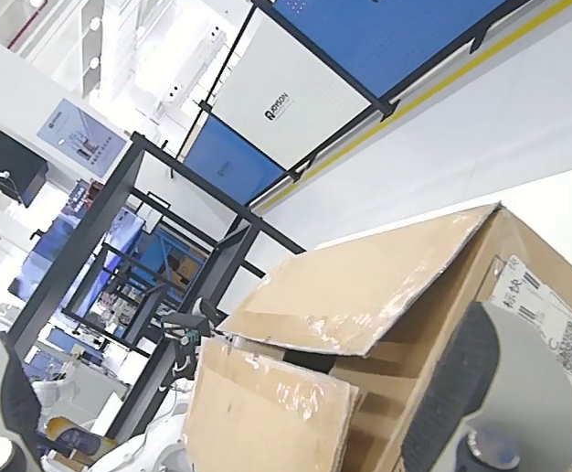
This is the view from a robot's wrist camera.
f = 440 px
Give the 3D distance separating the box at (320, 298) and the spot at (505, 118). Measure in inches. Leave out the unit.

75.6

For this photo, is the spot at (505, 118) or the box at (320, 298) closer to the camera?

box at (320, 298)

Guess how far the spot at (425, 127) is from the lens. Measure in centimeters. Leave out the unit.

260.0

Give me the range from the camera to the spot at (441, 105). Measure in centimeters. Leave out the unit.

256.6

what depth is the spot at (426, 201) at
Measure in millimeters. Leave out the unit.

2100

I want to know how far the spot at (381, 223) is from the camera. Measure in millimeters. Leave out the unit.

2342

